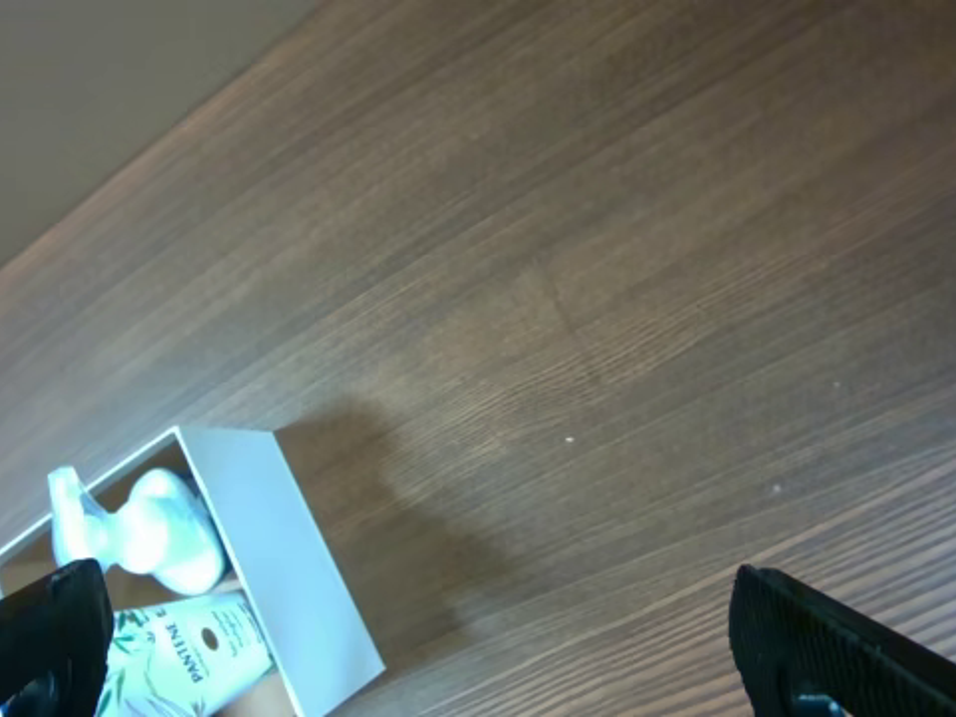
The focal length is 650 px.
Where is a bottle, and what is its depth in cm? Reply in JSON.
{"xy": [152, 538], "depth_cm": 35.1}
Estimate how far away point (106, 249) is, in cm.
56.6
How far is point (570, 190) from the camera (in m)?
0.434
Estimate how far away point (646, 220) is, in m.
0.415
